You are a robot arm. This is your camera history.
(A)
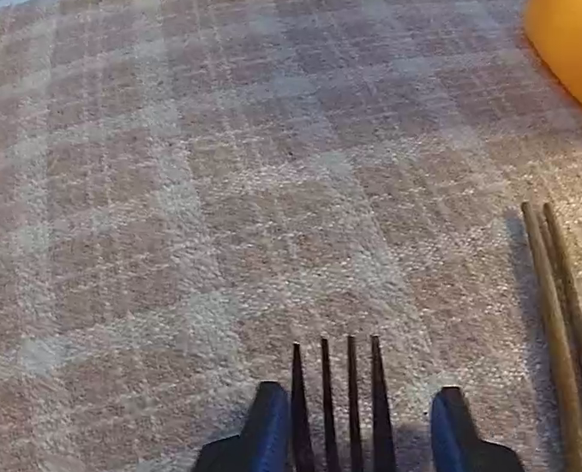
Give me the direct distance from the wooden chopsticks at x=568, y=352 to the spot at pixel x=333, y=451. 0.070 m.
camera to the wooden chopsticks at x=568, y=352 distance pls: 0.129 m.
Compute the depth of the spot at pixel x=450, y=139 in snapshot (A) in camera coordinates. 0.175 m.
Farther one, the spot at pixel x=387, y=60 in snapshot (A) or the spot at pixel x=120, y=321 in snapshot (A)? The spot at pixel x=387, y=60 in snapshot (A).
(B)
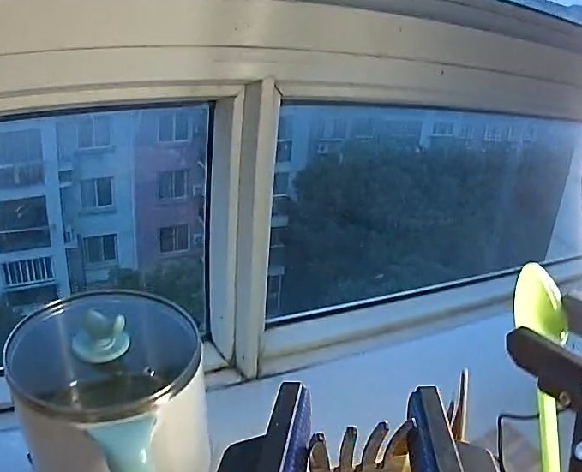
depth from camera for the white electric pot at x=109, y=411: 0.332 m.
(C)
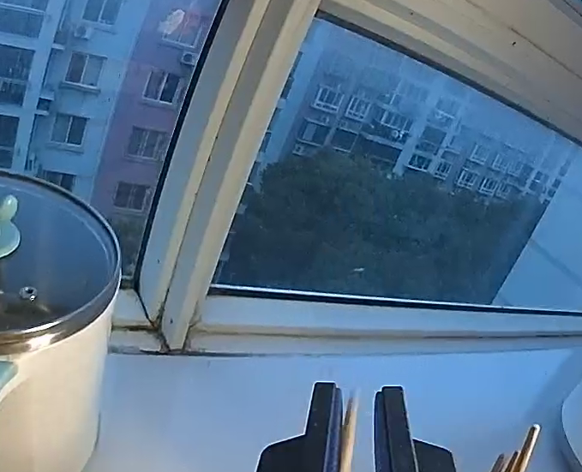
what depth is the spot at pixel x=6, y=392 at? 0.195 m.
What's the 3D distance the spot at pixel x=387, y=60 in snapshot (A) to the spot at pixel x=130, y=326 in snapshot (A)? 0.137 m.
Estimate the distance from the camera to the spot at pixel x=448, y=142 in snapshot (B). 0.682 m.
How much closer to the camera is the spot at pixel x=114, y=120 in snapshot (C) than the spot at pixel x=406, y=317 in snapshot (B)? 0.321 m.
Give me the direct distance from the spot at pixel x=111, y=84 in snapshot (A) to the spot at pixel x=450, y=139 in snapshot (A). 0.126 m.
